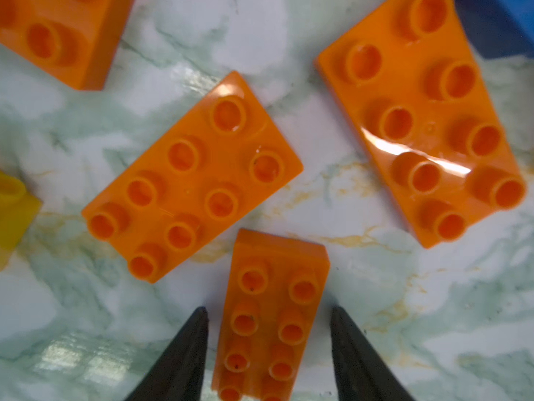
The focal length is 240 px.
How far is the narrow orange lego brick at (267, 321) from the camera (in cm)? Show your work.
True span ≈ 3.0 cm
Endpoints: (223, 313), (310, 330)
Span in pixels = √((310 − 223)² + (330 − 313)²) = 89 px
Distance = focal length × true span / span in pixels = 240 × 3.0 / 89 = 8.1 cm
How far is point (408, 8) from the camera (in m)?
0.06
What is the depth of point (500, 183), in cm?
6.6
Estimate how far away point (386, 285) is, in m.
0.09
